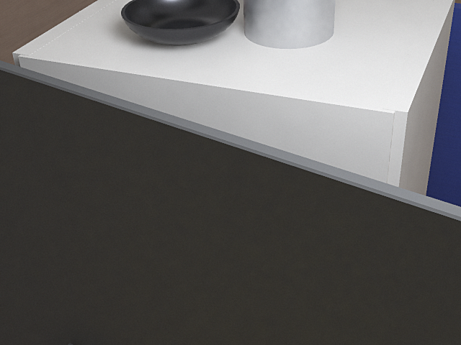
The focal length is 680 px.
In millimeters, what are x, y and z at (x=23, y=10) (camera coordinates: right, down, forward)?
(-1234, -967, 4052)

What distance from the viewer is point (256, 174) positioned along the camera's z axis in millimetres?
299

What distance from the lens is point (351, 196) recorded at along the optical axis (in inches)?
10.78

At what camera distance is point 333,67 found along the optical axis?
52.9cm

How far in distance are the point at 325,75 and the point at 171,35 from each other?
12.8 cm

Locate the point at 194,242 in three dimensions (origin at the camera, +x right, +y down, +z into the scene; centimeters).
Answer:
(-1.9, 3.6, 34.9)

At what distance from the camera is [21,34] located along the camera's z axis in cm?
373.3

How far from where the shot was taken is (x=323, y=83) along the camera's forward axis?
0.507 metres

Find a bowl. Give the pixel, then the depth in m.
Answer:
[179, 19], 0.618 m

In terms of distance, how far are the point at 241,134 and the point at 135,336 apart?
176mm

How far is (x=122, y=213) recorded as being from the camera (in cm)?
37.5

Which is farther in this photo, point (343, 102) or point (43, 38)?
point (43, 38)

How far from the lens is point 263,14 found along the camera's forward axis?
1.817 feet

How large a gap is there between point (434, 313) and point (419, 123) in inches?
12.08

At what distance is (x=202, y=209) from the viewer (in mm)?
332

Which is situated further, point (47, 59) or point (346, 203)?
point (47, 59)

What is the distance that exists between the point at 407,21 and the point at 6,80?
371mm

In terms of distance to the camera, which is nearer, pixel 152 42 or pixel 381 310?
pixel 381 310
